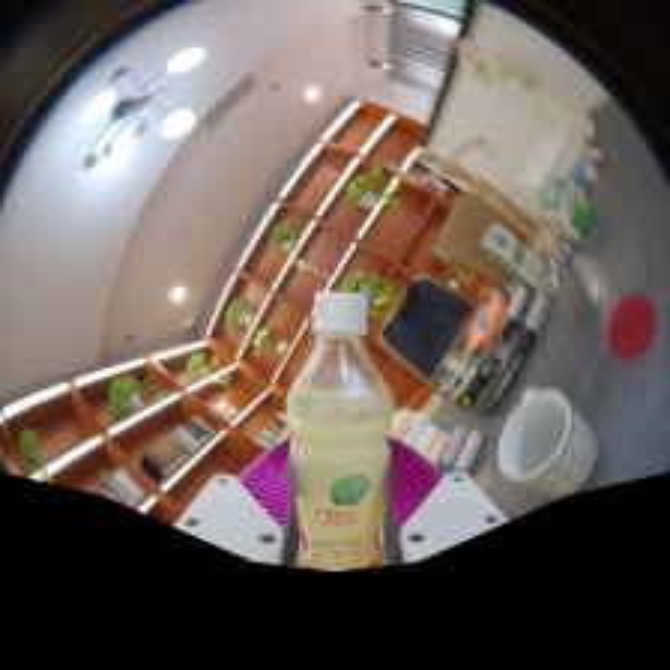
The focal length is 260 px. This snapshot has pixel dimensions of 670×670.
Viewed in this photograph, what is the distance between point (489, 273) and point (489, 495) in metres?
0.90

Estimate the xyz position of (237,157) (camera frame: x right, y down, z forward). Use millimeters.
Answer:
(-765, -1365, 1566)

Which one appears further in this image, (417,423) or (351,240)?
(351,240)

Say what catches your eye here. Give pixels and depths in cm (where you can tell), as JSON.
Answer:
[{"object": "tabletop", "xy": [489, 450], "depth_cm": 29.5}, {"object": "green label", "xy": [351, 489]}, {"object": "white screw cap", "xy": [345, 306]}, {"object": "bottle", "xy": [339, 435]}, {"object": "white cup", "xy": [542, 441], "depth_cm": 16.3}]

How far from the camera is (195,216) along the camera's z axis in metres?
1.63

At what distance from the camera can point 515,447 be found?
6.77 inches

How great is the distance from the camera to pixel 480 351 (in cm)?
40.1

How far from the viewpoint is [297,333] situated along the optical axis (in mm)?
2525

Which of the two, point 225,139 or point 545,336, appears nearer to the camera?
point 545,336

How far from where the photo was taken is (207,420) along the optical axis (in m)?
1.65

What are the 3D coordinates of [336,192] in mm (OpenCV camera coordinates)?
(-2, -1360, 2272)

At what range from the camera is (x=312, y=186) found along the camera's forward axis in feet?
7.63

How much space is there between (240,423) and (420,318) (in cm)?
172.4

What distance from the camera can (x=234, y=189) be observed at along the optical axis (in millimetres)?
1825

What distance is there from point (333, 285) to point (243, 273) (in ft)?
2.96

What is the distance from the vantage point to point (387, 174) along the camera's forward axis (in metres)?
2.15

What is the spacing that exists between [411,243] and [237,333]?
76.19 inches

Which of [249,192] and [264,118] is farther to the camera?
[249,192]
